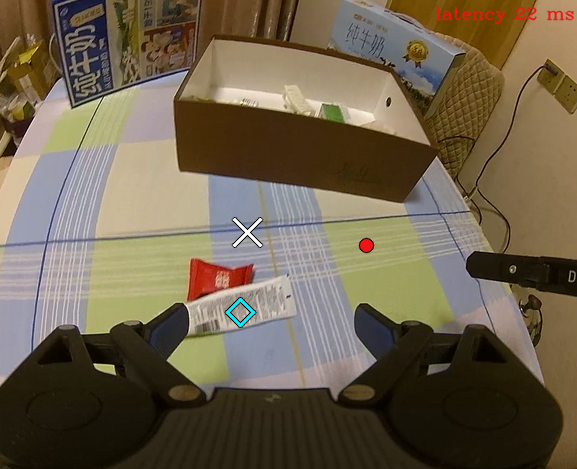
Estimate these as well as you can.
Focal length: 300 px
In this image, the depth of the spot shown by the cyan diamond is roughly 289 mm.
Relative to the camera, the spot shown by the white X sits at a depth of 362 mm.
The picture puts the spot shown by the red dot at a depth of 391 mm.
